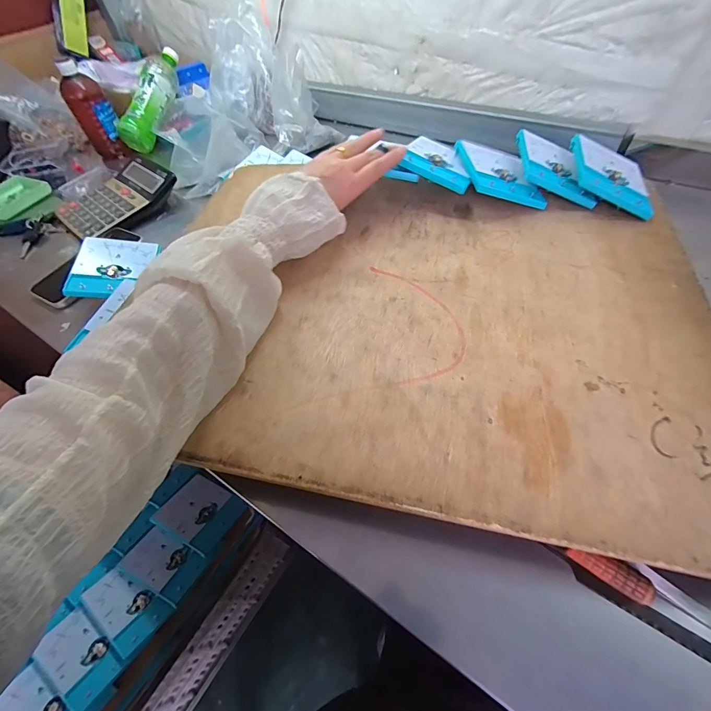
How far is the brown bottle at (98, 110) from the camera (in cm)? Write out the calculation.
Edge pixels: (61, 59), (123, 158)
True size ≈ 24.9 cm
Apparent size = √((123 − 61)² + (158 − 59)²) = 117 px
Focal length ≈ 350 px
Depth = focal length × true size / apparent size = 350 × 24.9 / 117 = 74.5 cm
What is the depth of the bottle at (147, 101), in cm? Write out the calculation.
Edge pixels: (171, 48), (130, 149)
True size ≈ 23.5 cm
Apparent size = √((171 − 130)² + (149 − 48)²) = 109 px
Depth = focal length × true size / apparent size = 350 × 23.5 / 109 = 75.5 cm
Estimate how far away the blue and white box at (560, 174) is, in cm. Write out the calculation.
Edge pixels: (520, 129), (595, 206)
True size ≈ 13.9 cm
Apparent size = √((595 − 520)² + (206 − 129)²) = 107 px
Depth = focal length × true size / apparent size = 350 × 13.9 / 107 = 45.5 cm
